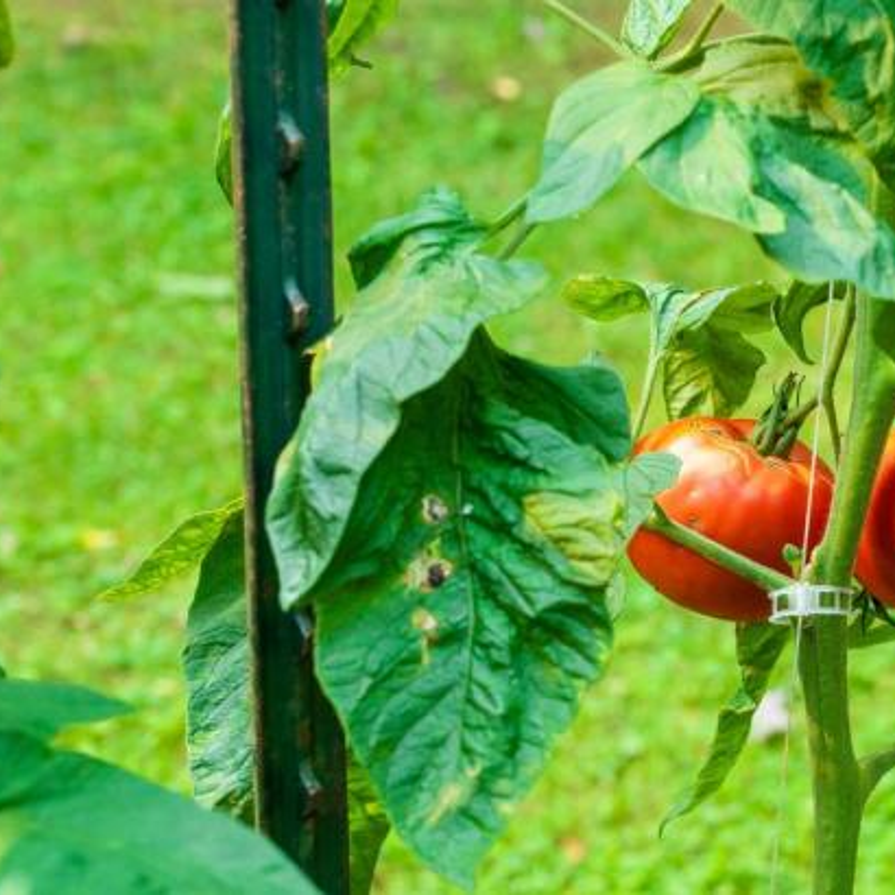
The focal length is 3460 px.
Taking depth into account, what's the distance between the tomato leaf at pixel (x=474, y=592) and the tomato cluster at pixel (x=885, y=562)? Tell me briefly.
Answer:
9.8 inches or so.
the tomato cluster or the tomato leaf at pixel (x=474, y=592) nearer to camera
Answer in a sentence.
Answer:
It looks like the tomato leaf is nearer.
